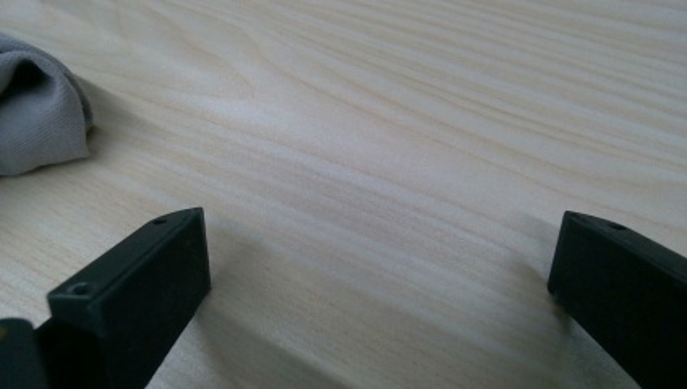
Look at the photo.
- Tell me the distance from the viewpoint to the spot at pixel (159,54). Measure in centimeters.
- 13.8 centimeters.
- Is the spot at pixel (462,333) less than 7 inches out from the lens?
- Yes.
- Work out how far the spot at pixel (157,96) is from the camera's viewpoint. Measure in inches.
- 5.0 inches.
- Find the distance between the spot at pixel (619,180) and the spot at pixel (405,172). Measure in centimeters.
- 6.9 centimeters.
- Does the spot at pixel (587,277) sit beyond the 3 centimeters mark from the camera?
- Yes.
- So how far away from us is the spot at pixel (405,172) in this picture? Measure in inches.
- 4.5 inches.
